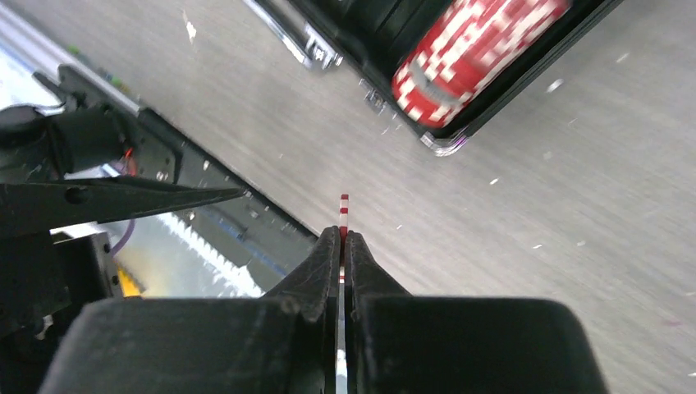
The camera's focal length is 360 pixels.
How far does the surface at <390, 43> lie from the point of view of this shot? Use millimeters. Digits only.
207
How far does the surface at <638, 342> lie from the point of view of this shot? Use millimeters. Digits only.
212
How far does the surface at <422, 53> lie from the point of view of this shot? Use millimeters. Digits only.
169
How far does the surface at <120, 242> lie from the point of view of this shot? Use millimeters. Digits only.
519
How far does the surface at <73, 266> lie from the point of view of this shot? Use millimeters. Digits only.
197
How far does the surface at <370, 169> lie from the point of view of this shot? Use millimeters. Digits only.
260
